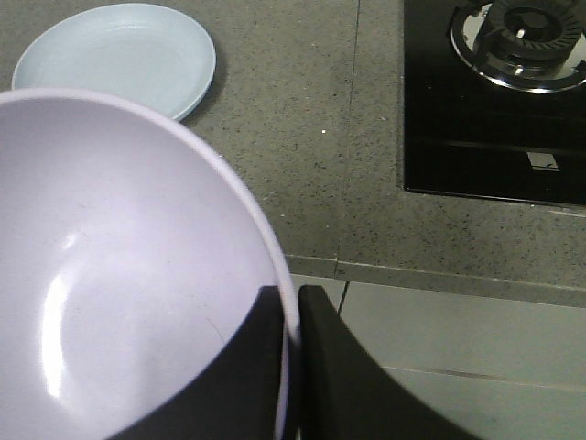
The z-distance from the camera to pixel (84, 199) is 164 millimeters.
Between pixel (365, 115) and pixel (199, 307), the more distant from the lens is pixel (365, 115).
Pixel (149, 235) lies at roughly 166 millimeters from the camera.
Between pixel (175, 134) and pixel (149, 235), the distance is 50 millimeters.
